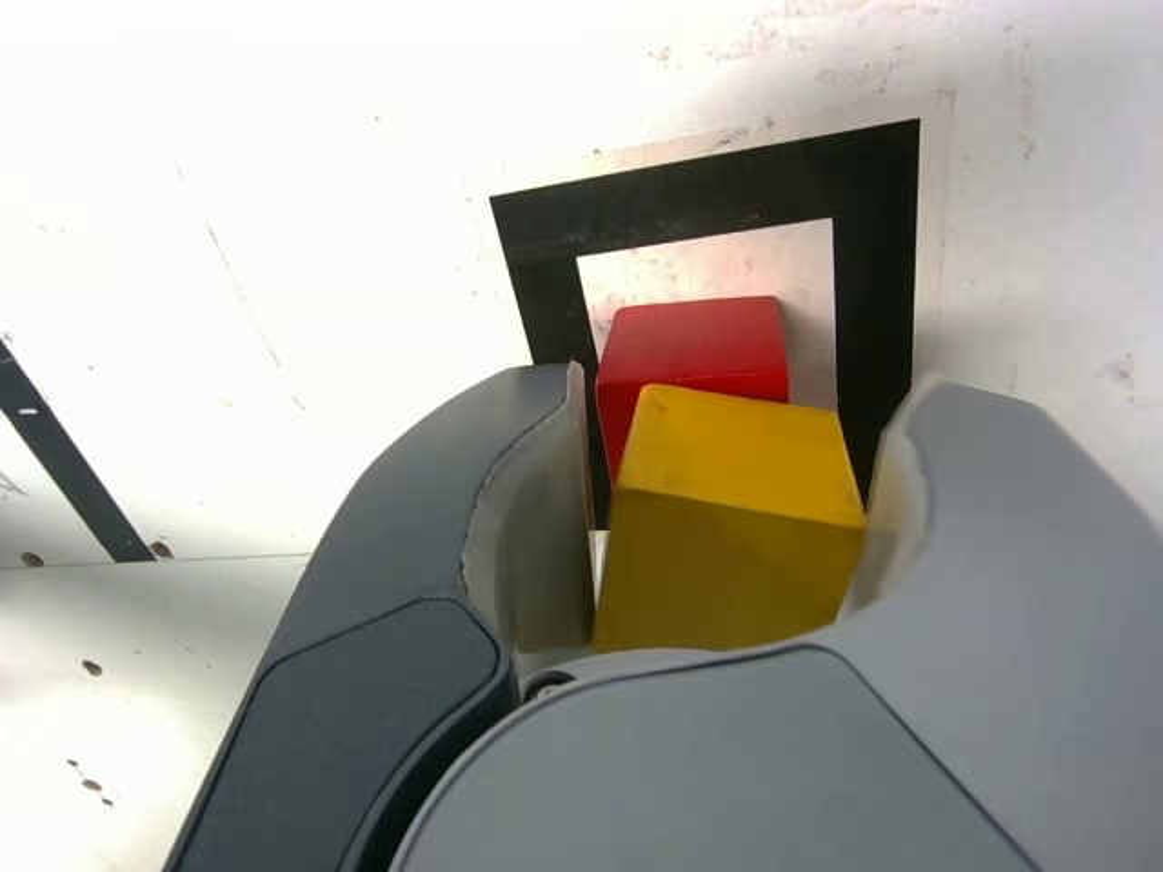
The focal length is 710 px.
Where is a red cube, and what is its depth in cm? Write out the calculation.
Pixel: (720, 346)
Edge pixels: (597, 395), (786, 368)
Apparent size = √((786 - 597)² + (395 - 368)²) = 191 px
True size ≈ 3.9 cm
Depth = focal length · true size / apparent size = 710 · 3.9 / 191 = 14.5 cm
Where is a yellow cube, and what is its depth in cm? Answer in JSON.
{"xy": [736, 516], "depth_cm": 11.3}
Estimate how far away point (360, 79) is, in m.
0.162
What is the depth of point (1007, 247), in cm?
15.9
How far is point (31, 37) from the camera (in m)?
0.169
